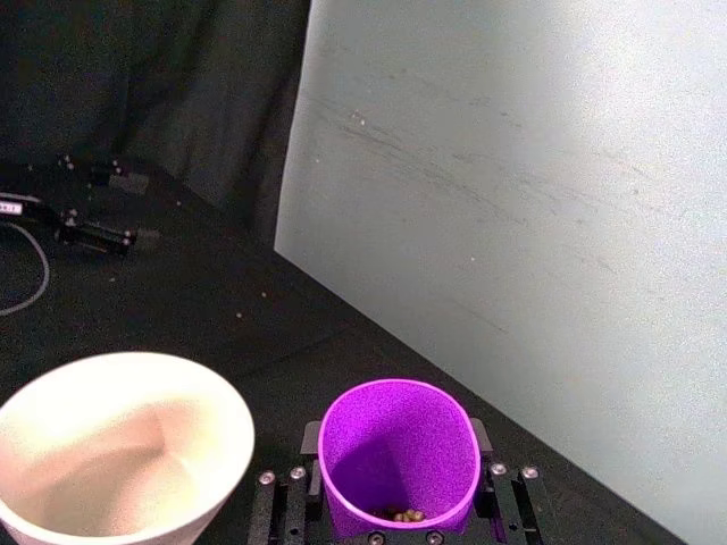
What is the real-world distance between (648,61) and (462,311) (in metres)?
0.466

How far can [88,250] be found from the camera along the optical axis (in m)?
0.521

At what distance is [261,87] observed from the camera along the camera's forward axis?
890 millimetres

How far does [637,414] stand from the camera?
677 mm

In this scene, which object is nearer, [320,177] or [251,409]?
[251,409]

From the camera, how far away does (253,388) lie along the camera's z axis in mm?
416

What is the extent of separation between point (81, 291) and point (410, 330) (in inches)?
23.35

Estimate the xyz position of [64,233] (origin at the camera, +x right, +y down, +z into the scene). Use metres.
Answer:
(-0.247, -0.033, 0.367)

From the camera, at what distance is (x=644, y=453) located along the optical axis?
0.681 m

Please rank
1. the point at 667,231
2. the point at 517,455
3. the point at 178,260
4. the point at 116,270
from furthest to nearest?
the point at 667,231, the point at 178,260, the point at 116,270, the point at 517,455

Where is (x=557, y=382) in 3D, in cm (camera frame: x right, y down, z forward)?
(32.4, 18.2, 74.1)

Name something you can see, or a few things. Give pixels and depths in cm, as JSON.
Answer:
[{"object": "pale bowl", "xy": [125, 359], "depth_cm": 29.5}, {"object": "purple cup", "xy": [398, 449], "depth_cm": 16.4}]

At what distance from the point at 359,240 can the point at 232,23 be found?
47.9 cm

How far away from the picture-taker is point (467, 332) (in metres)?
0.824

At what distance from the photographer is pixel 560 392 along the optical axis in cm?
74.0

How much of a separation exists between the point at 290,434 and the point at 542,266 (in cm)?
51.3

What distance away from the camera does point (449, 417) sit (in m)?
0.151

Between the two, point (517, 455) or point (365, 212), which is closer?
point (517, 455)
